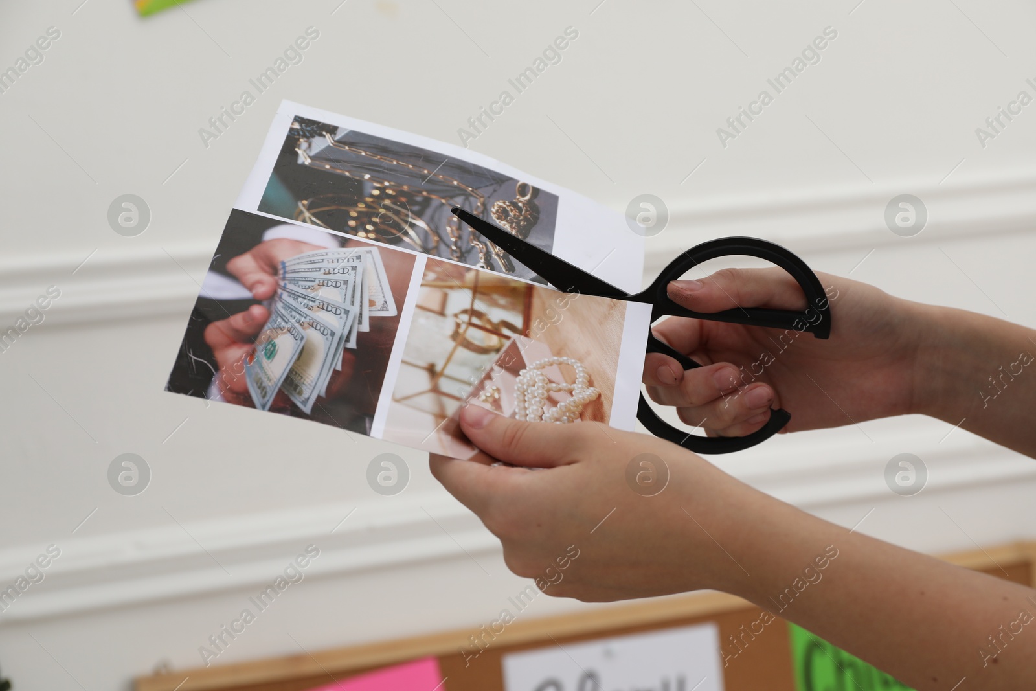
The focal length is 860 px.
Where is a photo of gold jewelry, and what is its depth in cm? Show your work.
Location: (407, 196)
Opposite edges: (285, 169), (552, 233)
Size in the image = sqrt((552 - 285)^2 + (233 - 169)^2) = 275 px
True size ≈ 11.9 cm
Depth = focal length * true size / size in the image = 860 * 11.9 / 275 = 37.2 cm
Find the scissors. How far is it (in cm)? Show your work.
Location: (665, 305)
Opposite edges: (450, 209), (827, 337)
Size in the image = sqrt((827 - 450)^2 + (337 - 209)^2) = 398 px
True size ≈ 17.5 cm
Depth = focal length * true size / size in the image = 860 * 17.5 / 398 = 37.8 cm
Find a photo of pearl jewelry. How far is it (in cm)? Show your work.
Location: (500, 357)
Opposite edges: (397, 374), (623, 333)
Size in the image = sqrt((623 - 397)^2 + (374 - 333)^2) = 230 px
True size ≈ 9.6 cm
Depth = focal length * true size / size in the image = 860 * 9.6 / 230 = 35.9 cm
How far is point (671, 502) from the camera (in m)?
0.318
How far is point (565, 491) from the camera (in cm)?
31.7
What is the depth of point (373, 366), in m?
0.340
